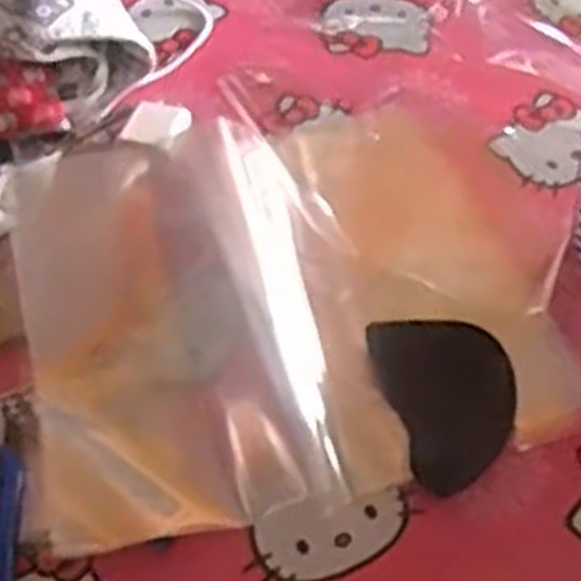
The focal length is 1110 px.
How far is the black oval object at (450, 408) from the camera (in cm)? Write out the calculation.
Opposite edges: (441, 320), (441, 498)
Real size ≈ 9.8 cm
Size in the image = 498 − 320 = 178 px
Distance from the camera = focal length × real size / size in the image = 1110 × 9.8 / 178 = 61.1 cm
